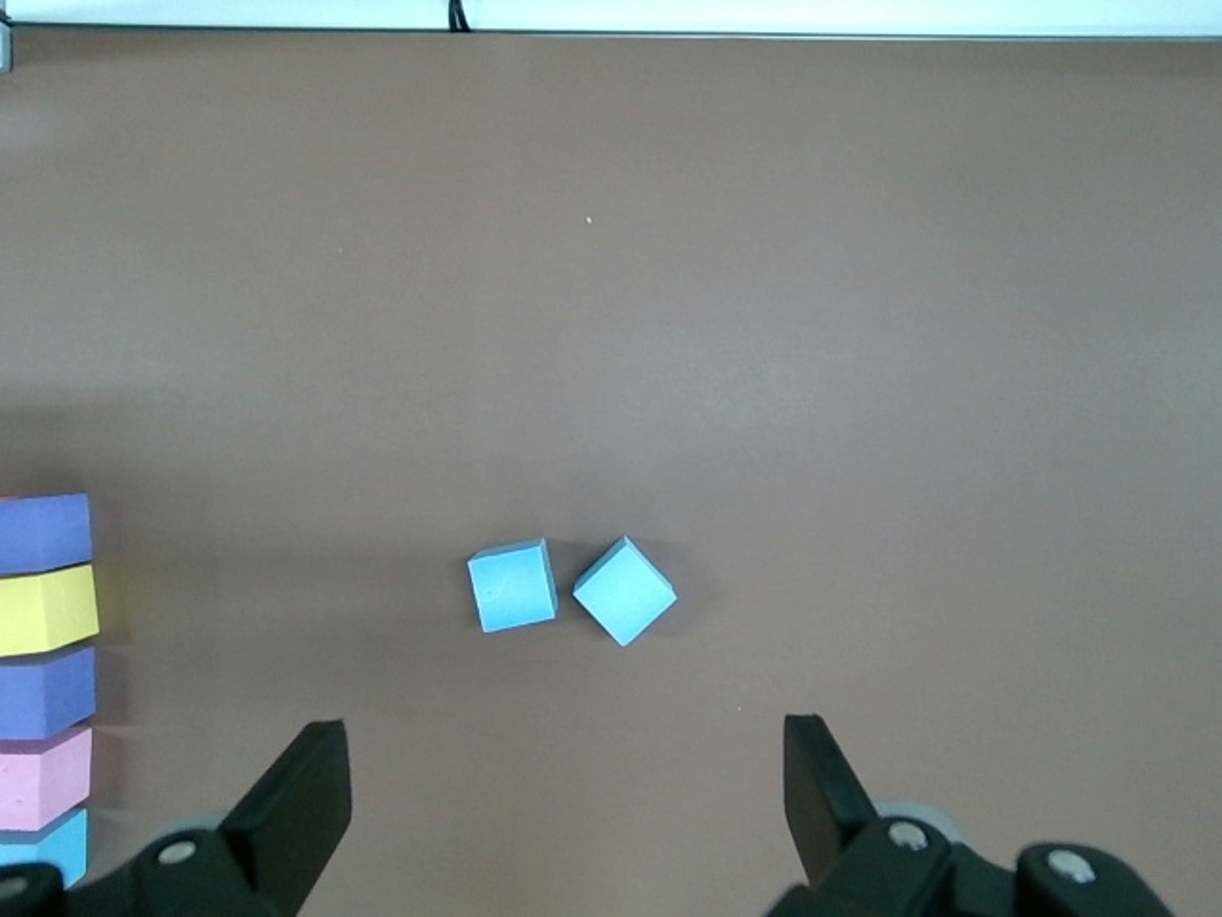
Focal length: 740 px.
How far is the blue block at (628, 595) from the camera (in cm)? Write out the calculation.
True span ≈ 6.7 cm
Edge pixels: (596, 561), (652, 621)
Span in the image = √((652 - 596)² + (621 - 561)²) = 82 px
Depth = focal length · true span / span in the image = 740 · 6.7 / 82 = 60.5 cm
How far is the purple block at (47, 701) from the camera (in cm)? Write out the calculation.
True span ≈ 6.7 cm
Edge pixels: (47, 654), (47, 738)
Span in the image = 738 - 654 = 84 px
Depth = focal length · true span / span in the image = 740 · 6.7 / 84 = 59.0 cm
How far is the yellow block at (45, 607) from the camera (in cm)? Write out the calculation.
True span ≈ 6.4 cm
Edge pixels: (42, 575), (50, 650)
Span in the image = √((50 - 42)² + (650 - 575)²) = 75 px
Depth = focal length · true span / span in the image = 740 · 6.4 / 75 = 63.1 cm
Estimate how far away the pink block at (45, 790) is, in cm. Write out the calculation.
True span ≈ 6.8 cm
Edge pixels: (45, 740), (45, 824)
Span in the image = 824 - 740 = 84 px
Depth = focal length · true span / span in the image = 740 · 6.8 / 84 = 59.9 cm
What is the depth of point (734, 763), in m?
0.656
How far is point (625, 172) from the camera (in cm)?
64.2
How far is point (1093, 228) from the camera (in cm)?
64.1
